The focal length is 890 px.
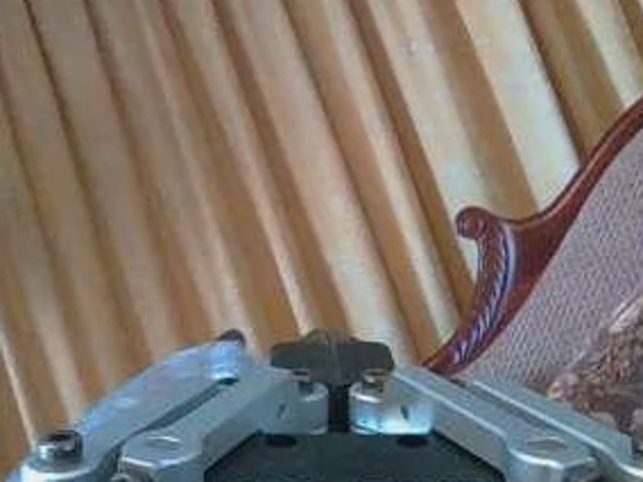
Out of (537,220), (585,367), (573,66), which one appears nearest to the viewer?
(585,367)

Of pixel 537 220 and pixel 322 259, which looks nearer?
pixel 537 220

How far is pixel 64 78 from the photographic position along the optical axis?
2.467 meters

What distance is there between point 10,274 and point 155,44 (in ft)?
2.637

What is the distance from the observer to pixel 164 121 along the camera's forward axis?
2410 mm

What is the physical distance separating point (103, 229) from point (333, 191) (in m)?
0.677

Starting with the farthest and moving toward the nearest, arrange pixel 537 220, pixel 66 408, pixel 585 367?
pixel 66 408
pixel 537 220
pixel 585 367

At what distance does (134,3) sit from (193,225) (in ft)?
2.100

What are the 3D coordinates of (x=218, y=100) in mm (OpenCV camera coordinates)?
(-280, -383, 2367)

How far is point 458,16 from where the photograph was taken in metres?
2.203

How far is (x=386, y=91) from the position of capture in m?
2.265

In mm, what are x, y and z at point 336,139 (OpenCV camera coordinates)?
(37, -270, 2305)

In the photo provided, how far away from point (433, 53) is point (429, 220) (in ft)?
1.396

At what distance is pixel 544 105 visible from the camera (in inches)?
83.84

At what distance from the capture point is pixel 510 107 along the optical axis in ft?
7.150

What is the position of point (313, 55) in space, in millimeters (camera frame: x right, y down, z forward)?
(-21, -491, 2296)

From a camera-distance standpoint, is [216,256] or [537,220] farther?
[216,256]

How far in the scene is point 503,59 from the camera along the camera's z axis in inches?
85.26

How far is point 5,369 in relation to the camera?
2.597 m

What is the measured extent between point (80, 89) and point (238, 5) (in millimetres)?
522

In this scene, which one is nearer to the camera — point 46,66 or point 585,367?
point 585,367

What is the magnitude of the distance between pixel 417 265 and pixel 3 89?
4.248ft

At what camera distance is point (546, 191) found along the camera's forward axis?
2.181 meters
